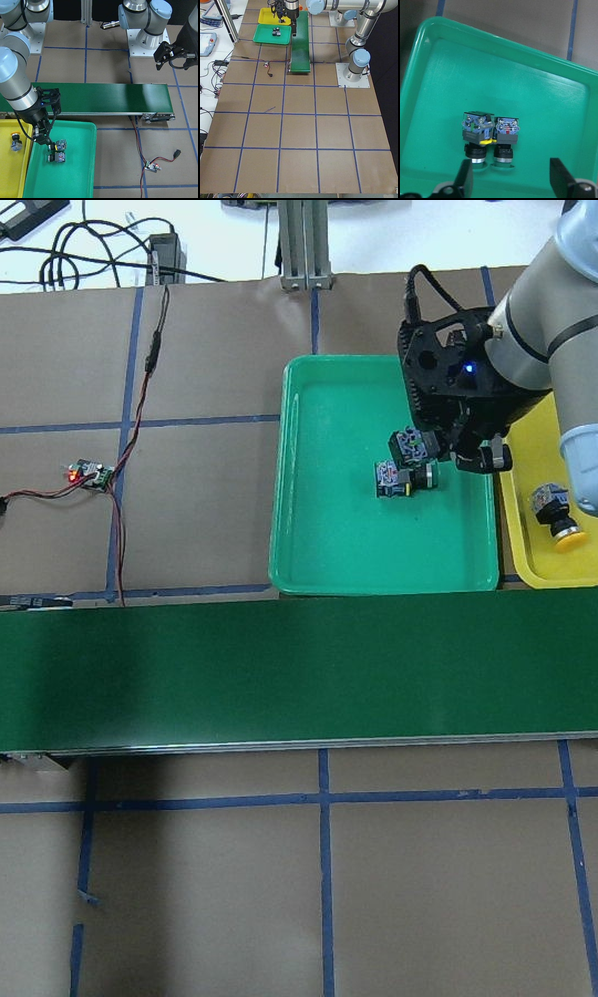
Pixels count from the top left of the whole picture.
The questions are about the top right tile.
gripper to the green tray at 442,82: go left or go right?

Left.

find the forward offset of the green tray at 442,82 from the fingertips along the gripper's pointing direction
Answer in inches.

5.4 inches.

